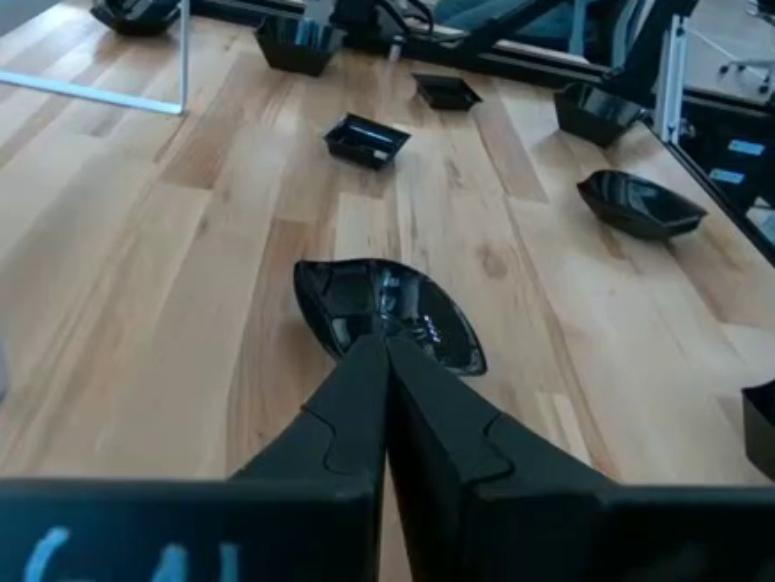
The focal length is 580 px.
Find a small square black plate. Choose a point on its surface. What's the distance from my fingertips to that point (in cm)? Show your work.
Where the fingertips would meet: pixel (393, 369), depth ≈ 11.0 cm
Small square black plate: pixel (365, 142), depth ≈ 47.2 cm
Ahead = object depth − fingertip depth = 47.2 − 11.0 = 36.2 cm
Right of the fingertips ≈ 1.0 cm
Down from the fingertips ≈ -12.3 cm
Straight-line distance = √(ahead² + right² + down²) = √(36.2² + 1.0² + (-12.3)²) = 38.2 cm
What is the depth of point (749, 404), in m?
0.287
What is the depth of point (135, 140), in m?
0.430
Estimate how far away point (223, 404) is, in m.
0.261
